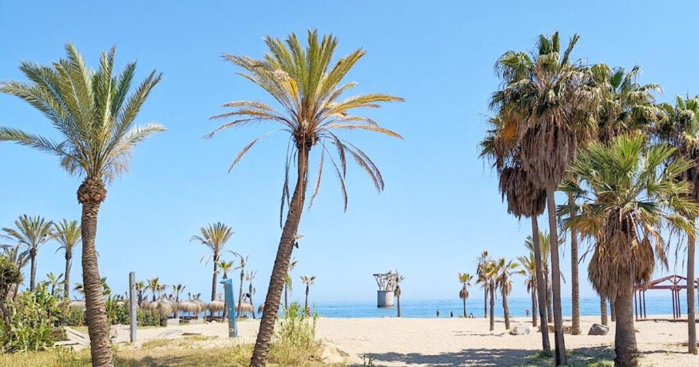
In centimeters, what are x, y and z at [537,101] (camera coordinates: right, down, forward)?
(638, -279, 1959)

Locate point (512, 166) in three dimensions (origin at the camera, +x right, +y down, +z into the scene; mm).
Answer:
(6442, -659, 22766)

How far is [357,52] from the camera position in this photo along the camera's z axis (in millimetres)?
16047

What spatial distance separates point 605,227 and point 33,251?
4323 cm

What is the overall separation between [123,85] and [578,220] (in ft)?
46.1

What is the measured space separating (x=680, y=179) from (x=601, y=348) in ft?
24.1

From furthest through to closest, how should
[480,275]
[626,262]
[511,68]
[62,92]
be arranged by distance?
[480,275]
[511,68]
[626,262]
[62,92]

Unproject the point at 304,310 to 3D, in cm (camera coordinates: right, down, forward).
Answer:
(-138, 385, 1755)

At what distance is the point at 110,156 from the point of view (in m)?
14.3

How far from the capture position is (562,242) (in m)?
20.3

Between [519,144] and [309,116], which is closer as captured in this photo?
[309,116]

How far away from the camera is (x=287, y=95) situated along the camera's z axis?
1562 cm

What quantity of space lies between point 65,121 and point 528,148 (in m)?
14.7

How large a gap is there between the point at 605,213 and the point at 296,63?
10.5 m

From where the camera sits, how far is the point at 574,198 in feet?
63.6

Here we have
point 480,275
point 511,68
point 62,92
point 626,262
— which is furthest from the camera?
point 480,275

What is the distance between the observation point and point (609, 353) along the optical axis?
21.4 metres

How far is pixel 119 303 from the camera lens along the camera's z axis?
31.6 meters

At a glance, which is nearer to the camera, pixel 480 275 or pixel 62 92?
pixel 62 92

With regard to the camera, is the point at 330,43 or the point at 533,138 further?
the point at 533,138

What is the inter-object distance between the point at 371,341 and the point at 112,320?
16392mm

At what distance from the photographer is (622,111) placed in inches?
891

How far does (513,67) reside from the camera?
2066 centimetres
